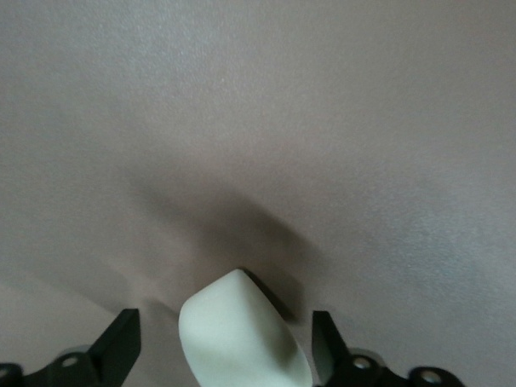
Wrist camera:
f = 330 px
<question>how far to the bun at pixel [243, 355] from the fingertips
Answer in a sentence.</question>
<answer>The Euclidean distance from the gripper fingertips to the bun at pixel [243, 355] is 0.033 meters.</answer>
